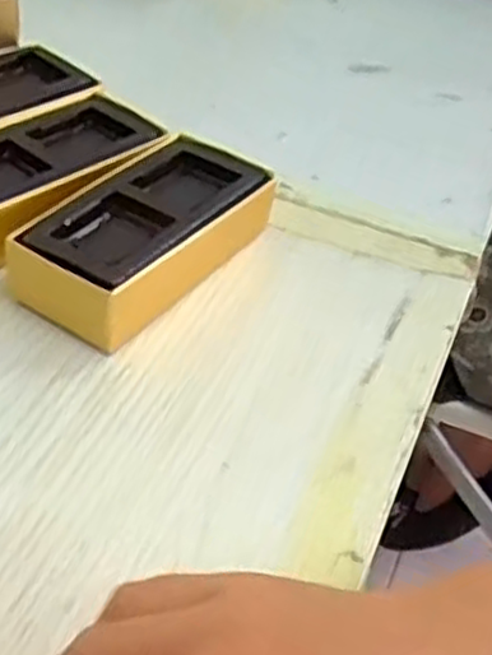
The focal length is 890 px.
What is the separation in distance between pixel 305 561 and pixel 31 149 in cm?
22.8

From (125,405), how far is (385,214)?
0.182 metres

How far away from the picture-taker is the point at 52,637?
0.852 feet

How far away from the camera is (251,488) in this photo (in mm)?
310

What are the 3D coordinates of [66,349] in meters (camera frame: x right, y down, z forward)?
(-0.071, 0.009, 0.352)

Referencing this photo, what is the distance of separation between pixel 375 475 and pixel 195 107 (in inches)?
15.08

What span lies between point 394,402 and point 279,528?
0.262ft

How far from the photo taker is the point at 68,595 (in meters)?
0.271

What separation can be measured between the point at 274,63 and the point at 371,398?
329 mm

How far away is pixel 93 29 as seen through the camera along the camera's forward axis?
2.145 feet

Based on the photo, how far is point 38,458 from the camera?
1.020 feet

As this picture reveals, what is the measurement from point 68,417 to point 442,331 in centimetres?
16.2

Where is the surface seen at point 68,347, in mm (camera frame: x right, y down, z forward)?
(-71, 8, 353)

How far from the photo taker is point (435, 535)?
1.086 m

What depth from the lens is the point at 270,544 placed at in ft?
0.960

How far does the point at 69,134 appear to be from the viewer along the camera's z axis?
430 millimetres

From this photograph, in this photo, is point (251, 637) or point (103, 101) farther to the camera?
point (103, 101)

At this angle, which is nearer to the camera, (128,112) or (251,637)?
(251,637)

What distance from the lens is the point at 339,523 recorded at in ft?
0.993

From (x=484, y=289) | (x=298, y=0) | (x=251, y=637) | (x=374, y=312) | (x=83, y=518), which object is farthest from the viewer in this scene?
(x=484, y=289)

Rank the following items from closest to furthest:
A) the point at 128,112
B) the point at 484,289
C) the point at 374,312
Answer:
the point at 374,312
the point at 128,112
the point at 484,289

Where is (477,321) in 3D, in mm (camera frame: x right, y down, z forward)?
(197, -5, 765)

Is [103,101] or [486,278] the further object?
[486,278]
